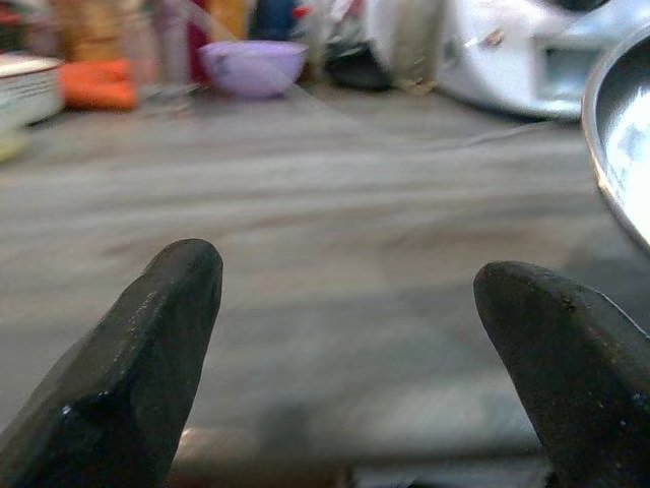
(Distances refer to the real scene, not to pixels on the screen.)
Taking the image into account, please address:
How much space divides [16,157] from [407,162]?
11.34 inches

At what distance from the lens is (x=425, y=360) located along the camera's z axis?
0.142 m

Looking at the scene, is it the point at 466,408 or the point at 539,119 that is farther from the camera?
the point at 539,119

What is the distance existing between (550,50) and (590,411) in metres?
0.495

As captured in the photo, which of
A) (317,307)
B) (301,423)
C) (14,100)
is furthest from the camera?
(14,100)

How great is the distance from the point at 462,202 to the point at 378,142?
12.6 centimetres

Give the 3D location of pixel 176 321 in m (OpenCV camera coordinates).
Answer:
(-0.026, 0.014, 0.071)

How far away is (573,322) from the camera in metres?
0.070

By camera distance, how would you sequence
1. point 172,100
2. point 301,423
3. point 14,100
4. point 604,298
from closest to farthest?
1. point 604,298
2. point 301,423
3. point 14,100
4. point 172,100

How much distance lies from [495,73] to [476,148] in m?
0.161

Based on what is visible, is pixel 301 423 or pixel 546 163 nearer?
pixel 301 423

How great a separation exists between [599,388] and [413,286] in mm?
114

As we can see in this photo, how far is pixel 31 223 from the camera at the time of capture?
215 mm

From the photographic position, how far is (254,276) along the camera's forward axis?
180 mm

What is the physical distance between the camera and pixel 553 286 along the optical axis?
0.080 m

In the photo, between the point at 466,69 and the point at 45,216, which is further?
the point at 466,69

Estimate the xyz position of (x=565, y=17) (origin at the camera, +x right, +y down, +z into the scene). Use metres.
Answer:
(0.263, -0.250, 0.456)

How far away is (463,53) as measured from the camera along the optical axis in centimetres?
49.3

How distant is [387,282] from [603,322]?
0.371 ft

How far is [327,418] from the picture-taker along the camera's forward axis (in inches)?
4.83

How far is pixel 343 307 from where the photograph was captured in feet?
0.538

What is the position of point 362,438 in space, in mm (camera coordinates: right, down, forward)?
(10, 57, 119)

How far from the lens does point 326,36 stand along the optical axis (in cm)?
61.5
